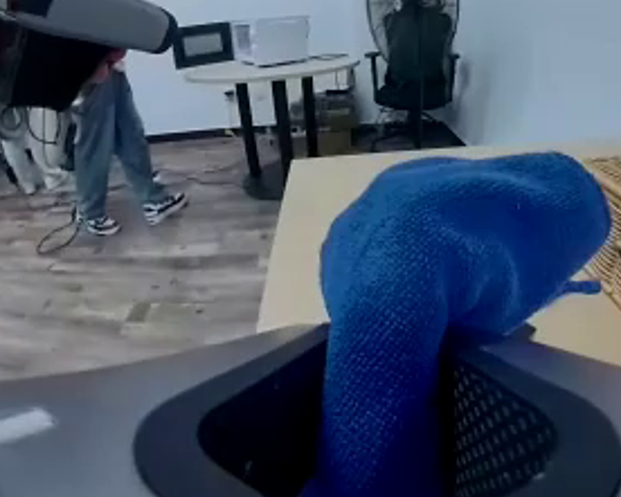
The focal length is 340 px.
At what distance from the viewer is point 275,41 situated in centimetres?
151.7

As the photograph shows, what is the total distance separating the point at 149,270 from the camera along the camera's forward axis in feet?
5.425

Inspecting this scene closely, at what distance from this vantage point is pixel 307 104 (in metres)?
2.049

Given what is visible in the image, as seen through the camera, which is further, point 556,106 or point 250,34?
point 250,34

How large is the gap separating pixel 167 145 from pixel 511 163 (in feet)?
10.920

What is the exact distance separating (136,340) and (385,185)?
147.0 centimetres

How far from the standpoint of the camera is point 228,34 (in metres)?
1.764

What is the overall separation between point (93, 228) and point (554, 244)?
2281mm

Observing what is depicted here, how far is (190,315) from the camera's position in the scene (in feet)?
4.620

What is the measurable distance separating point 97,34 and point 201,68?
1907mm

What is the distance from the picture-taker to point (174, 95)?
2777mm

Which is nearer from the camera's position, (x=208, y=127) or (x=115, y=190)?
(x=115, y=190)

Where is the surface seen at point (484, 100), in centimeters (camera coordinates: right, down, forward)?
(105.7, -88.7, 175.5)

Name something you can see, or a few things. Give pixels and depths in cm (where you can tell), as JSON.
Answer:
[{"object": "person", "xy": [109, 84]}, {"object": "cloth", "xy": [439, 252], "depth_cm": 9.3}]

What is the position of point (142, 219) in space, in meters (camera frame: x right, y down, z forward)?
(-1.003, -0.141, 2.024)

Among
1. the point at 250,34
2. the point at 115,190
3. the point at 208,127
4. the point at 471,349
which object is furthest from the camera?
the point at 208,127

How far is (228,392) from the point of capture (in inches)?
3.06

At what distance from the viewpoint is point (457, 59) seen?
78.51 inches
